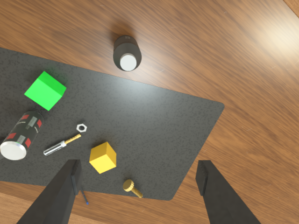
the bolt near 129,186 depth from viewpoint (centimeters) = 67.2
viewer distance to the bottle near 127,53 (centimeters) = 37.9
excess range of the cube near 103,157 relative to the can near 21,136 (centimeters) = 13.0
